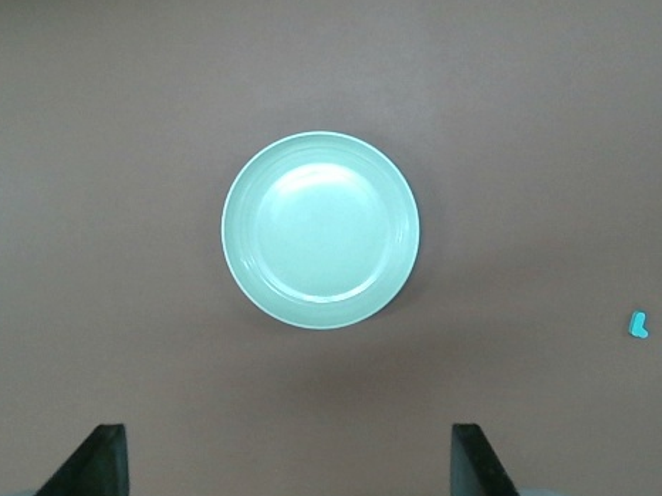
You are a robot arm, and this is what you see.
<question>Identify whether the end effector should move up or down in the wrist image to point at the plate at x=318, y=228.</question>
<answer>up</answer>
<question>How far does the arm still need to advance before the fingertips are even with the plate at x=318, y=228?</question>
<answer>41 centimetres</answer>
